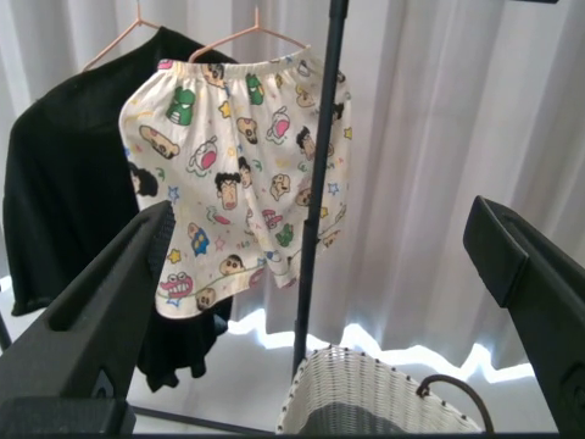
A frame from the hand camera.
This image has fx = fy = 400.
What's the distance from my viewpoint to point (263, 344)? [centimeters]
Approx. 136.3 cm.

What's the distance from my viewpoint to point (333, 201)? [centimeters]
Approx. 75.2 cm.

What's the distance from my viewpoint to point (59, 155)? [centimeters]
Approx. 54.9 cm.

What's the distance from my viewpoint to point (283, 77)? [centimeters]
Approx. 60.4 cm.

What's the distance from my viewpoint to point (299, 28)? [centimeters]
Approx. 95.0 cm.

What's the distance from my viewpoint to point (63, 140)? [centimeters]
Approx. 54.6 cm.

